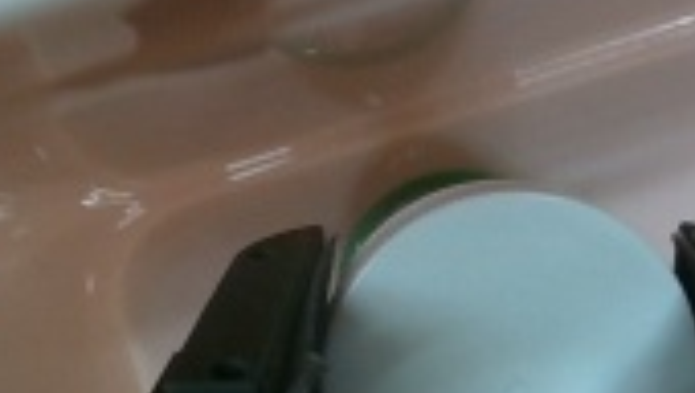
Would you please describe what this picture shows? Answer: A blurry close-up shows a round object with a pale top and a green edge between two dark gripper fingers, over a shiny, pinkish-beige surface with raised edges.
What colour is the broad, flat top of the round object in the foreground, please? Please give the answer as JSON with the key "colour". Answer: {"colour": "light blue"}
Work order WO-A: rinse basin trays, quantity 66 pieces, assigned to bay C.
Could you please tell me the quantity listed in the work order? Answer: The quantity listed is 66 pieces.
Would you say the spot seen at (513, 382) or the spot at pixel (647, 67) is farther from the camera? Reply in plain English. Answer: That would be the spot at pixel (647, 67).
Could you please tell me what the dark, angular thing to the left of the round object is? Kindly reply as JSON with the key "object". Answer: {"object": "gripper finger"}
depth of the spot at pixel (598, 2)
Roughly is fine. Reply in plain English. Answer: The spot at pixel (598, 2) sits about 148 mm away.
